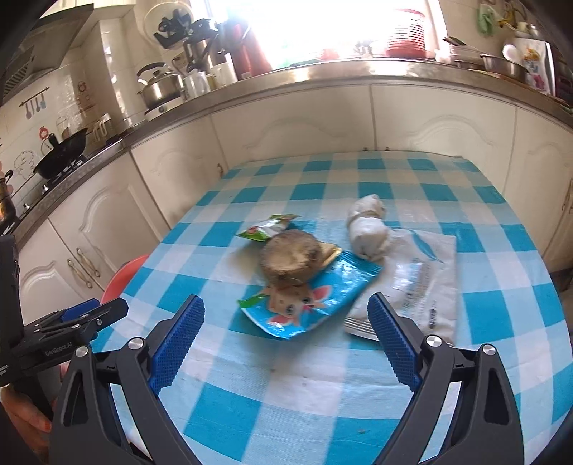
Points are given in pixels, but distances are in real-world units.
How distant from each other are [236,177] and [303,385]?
1.469ft

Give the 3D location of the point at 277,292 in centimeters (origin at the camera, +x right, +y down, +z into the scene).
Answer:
(-1.0, 5.1, 19.9)

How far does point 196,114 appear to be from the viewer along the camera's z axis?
0.500m

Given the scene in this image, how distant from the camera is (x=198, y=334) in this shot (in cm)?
19.1

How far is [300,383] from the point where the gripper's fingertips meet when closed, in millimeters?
77

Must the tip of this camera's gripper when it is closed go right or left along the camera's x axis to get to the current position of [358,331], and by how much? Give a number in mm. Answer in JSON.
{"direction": "right", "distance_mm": 56}

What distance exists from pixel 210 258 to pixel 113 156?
675 mm

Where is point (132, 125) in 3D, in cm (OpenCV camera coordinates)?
(-81.5, -58.5, 83.4)

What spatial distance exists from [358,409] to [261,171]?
46.7 centimetres

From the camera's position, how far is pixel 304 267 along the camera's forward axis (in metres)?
0.176

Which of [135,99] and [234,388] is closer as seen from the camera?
[234,388]

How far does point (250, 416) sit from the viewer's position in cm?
12.4

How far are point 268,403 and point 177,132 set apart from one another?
688mm

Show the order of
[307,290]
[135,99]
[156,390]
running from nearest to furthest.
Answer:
1. [156,390]
2. [307,290]
3. [135,99]

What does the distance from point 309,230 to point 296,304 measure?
0.125m

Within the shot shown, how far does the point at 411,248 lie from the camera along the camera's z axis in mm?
197

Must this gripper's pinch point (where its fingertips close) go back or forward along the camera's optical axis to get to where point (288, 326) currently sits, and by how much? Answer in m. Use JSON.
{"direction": "forward", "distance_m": 0.033}

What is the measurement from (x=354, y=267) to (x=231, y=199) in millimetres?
284

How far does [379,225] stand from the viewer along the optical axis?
0.656ft

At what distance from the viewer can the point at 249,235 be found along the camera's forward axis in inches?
10.43

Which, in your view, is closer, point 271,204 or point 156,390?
point 156,390

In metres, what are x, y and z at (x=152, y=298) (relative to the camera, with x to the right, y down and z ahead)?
(-0.178, 0.080, 0.242)

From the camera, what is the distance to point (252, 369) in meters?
0.157

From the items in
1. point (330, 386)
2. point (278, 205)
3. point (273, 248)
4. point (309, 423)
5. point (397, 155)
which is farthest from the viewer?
point (397, 155)

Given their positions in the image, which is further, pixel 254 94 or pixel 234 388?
pixel 254 94

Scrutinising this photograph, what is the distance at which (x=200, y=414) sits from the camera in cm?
12.6

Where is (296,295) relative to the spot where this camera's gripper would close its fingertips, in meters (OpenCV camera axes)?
(0.007, 0.016, 0.063)
